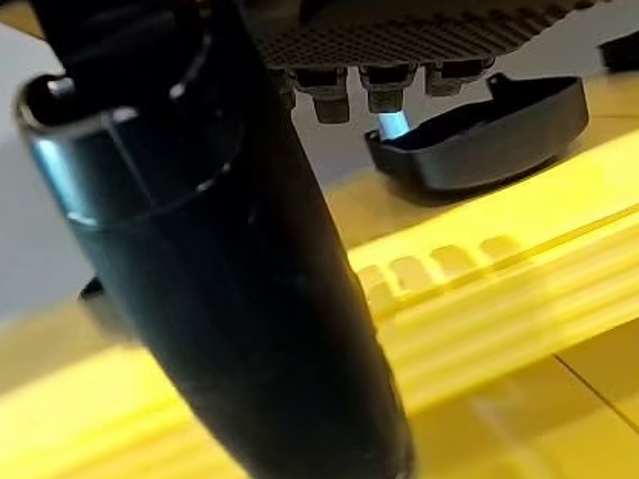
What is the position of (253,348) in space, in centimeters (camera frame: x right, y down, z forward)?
(-1.0, 1.6, 7.0)

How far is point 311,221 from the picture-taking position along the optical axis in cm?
7.1

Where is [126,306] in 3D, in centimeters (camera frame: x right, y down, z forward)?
(-2.8, 1.0, 6.9)

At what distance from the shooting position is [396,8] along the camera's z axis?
0.061 m

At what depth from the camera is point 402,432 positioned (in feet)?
0.302

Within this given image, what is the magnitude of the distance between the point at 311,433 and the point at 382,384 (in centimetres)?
1.6

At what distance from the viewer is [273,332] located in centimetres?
7.0

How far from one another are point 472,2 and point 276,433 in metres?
0.072

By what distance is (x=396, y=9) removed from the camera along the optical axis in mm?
62

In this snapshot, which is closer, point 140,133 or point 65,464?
point 140,133

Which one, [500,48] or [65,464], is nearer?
[500,48]

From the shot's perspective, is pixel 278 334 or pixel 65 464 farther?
pixel 65 464

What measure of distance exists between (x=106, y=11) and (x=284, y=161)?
28 millimetres

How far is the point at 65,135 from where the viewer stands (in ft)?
0.184

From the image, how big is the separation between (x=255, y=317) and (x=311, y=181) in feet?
0.074

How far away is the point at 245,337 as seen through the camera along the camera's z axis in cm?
6.9

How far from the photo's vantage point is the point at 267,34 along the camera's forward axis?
2.74 inches

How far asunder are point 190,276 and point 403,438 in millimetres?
57

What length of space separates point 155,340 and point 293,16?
0.168 feet

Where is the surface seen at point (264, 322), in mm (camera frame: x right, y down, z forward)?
(-8, 12, 69)

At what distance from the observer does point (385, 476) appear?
91mm
